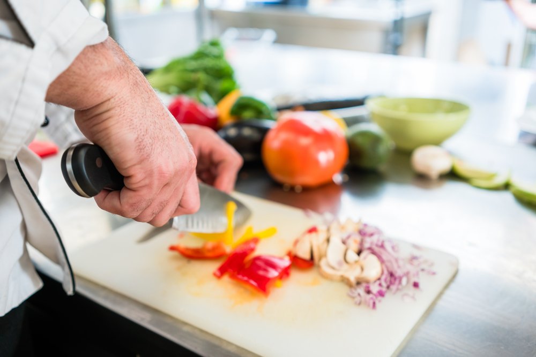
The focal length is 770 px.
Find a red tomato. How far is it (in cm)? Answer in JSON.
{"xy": [305, 150], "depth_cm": 105.9}
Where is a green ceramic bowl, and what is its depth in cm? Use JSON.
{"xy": [417, 119], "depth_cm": 114.6}
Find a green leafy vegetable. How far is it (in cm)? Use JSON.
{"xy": [197, 73], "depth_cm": 152.5}
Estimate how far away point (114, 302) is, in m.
0.852
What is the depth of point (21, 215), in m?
0.795
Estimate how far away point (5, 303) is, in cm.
78.4
